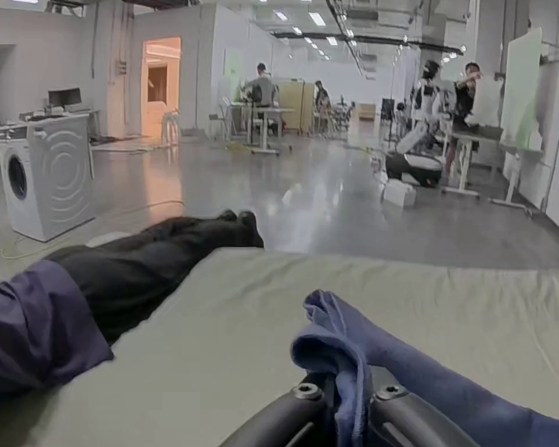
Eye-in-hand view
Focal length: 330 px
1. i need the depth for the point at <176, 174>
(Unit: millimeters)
4162 mm
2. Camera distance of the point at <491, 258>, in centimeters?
197.8 cm
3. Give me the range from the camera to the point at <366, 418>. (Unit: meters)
0.082 m
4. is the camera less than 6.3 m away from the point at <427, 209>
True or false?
true
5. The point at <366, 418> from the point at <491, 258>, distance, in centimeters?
239.4 cm
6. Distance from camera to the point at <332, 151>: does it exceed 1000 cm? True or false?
false
